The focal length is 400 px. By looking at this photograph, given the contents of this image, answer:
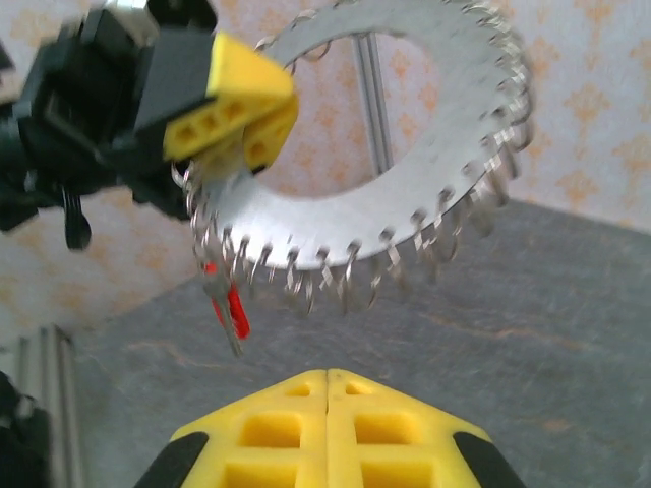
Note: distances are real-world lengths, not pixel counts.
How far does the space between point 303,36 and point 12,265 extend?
0.64m

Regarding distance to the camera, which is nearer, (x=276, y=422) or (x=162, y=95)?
(x=276, y=422)

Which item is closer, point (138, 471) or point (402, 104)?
point (138, 471)

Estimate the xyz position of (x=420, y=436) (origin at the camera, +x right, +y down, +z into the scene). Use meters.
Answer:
(0.015, 0.032, 0.065)

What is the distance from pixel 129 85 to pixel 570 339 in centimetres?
44.8

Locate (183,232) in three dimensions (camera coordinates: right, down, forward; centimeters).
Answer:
(-27.0, -1.5, 73.4)

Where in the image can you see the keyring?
(468, 133)

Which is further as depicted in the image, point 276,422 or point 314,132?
point 314,132

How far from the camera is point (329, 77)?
0.81 metres

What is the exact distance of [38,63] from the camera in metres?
0.16

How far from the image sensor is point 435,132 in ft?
0.45

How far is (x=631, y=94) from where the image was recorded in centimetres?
49.6

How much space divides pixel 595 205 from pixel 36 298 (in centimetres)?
87.9

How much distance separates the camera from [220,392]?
0.45 m

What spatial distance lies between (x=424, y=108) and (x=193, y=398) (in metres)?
0.65

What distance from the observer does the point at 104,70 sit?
0.18 meters

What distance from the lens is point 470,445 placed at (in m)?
0.06

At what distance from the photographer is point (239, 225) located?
155mm
